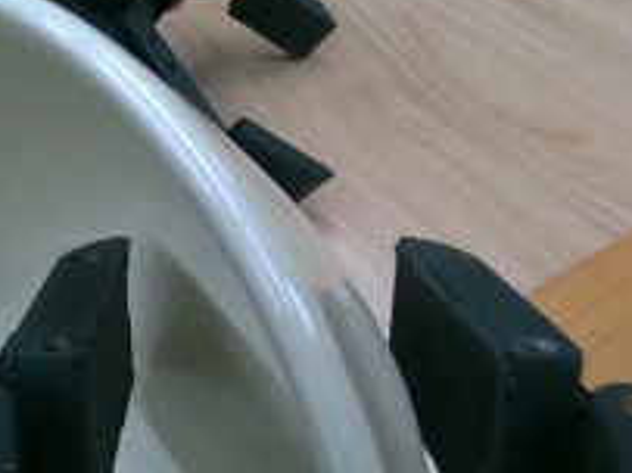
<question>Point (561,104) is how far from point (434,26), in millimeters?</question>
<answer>67</answer>
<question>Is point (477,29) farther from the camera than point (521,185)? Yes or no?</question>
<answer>yes</answer>
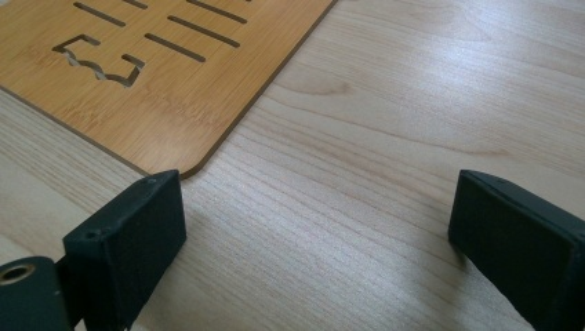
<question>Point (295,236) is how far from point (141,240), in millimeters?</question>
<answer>47</answer>
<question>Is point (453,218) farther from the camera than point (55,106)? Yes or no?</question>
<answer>no</answer>
